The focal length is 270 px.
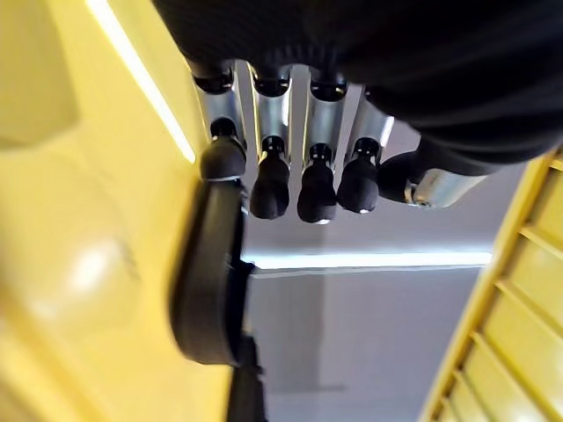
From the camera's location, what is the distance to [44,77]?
138 millimetres

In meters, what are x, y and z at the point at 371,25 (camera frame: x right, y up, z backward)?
(0.016, 0.039, -0.053)

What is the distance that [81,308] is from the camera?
16.5 cm

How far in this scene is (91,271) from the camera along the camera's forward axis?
17.3cm

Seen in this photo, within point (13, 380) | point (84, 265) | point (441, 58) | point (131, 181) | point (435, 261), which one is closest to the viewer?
point (441, 58)

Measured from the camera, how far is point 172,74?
1.086 feet

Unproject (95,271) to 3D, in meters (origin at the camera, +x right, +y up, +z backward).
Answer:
(-0.124, -0.028, -0.177)

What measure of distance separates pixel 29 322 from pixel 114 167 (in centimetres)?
11.3

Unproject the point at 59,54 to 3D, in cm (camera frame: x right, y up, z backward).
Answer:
(-12.6, 9.5, -15.0)

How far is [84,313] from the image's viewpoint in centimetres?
16.8

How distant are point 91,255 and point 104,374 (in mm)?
82

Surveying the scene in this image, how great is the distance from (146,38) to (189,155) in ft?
0.447

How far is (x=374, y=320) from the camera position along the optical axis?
1200 millimetres

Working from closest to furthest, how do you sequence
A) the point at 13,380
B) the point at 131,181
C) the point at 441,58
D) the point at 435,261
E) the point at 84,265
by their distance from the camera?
the point at 441,58 < the point at 13,380 < the point at 84,265 < the point at 131,181 < the point at 435,261

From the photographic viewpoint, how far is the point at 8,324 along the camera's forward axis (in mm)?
122

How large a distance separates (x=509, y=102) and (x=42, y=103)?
7.46 inches

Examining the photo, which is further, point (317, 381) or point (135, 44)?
point (317, 381)

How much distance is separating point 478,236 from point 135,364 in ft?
3.990

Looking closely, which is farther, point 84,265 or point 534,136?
point 84,265

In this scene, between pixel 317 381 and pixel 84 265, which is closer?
pixel 84 265

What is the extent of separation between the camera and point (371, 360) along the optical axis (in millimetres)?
1301

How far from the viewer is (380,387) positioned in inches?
54.33

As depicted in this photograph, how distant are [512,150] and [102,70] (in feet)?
0.785
